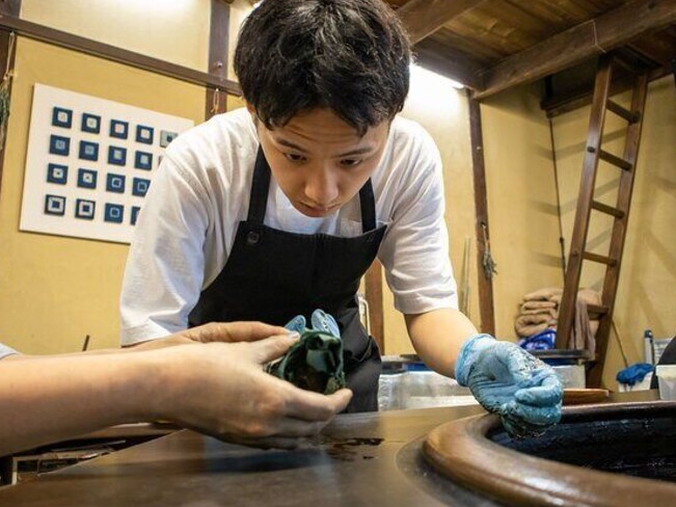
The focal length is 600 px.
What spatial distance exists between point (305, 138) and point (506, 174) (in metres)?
4.93

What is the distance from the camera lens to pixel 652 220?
18.2 ft

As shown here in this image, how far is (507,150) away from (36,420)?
18.9 feet

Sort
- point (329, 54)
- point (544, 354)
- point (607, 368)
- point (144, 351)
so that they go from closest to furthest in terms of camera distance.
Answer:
point (144, 351) < point (329, 54) < point (544, 354) < point (607, 368)

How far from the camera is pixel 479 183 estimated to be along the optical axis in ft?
18.4

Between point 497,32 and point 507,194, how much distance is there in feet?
4.94

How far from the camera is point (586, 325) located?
5.02 m

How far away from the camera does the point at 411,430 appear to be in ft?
3.77

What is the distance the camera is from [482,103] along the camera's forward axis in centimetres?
582

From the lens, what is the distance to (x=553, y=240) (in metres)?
6.15

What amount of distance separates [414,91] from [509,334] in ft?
7.72

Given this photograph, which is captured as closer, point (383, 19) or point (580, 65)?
point (383, 19)

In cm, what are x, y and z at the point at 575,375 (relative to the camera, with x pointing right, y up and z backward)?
(146, -75, -370)

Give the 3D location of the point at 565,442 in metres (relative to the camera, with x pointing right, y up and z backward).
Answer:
(0.45, -0.37, -1.20)

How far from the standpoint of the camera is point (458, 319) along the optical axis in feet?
5.54

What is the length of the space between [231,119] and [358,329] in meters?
0.78

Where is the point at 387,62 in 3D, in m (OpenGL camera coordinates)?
(0.11, 0.41, -1.29)

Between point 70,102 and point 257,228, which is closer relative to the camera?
point 257,228

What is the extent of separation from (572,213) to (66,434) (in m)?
6.09

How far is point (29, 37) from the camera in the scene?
3.54 metres

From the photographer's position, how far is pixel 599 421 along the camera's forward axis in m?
1.18

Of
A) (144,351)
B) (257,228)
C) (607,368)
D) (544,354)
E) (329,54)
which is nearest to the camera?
(144,351)
